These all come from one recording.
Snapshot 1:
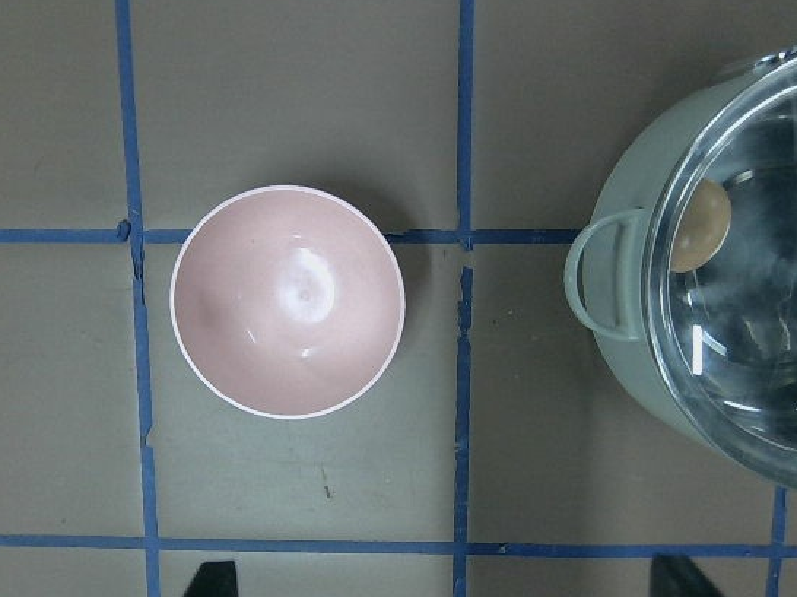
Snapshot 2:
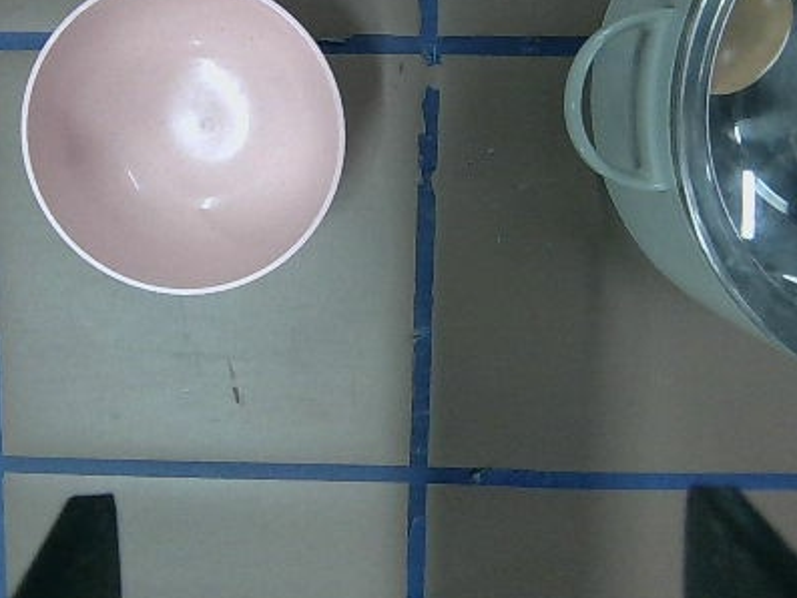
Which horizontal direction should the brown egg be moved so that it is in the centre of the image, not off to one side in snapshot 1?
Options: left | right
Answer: left
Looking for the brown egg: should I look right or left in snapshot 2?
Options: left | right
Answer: right
